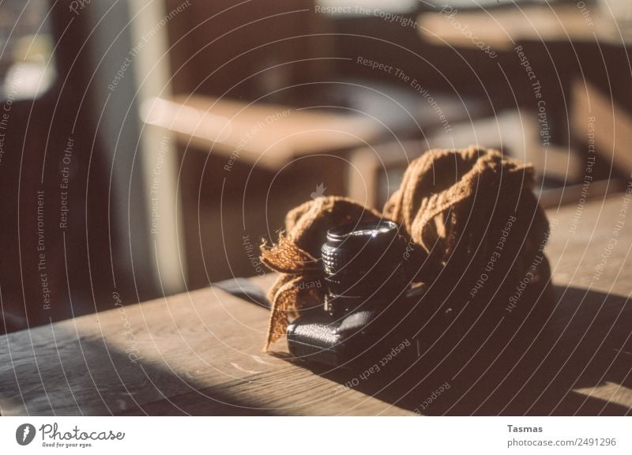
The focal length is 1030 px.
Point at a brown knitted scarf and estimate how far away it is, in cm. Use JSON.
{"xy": [434, 225], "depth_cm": 95.1}
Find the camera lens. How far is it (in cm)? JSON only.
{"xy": [363, 265], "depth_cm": 88.0}
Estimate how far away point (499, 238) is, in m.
0.949
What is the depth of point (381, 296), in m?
0.897
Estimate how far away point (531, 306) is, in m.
0.993
